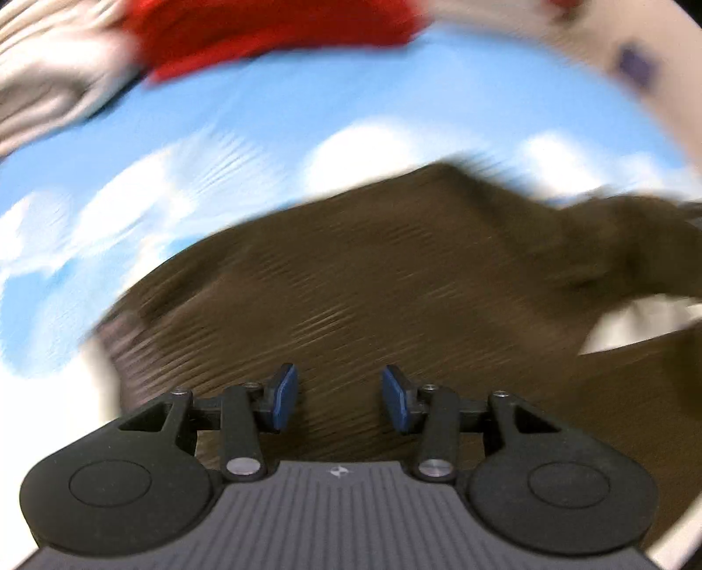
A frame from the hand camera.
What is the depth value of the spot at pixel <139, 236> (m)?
About 0.302 m
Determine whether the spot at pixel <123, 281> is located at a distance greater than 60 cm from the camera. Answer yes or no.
No
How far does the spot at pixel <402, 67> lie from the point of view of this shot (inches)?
About 20.2 in
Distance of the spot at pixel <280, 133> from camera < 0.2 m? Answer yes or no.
No
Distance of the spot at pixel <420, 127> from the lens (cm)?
About 40.6 cm
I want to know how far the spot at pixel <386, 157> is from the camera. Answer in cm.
About 36.8 cm
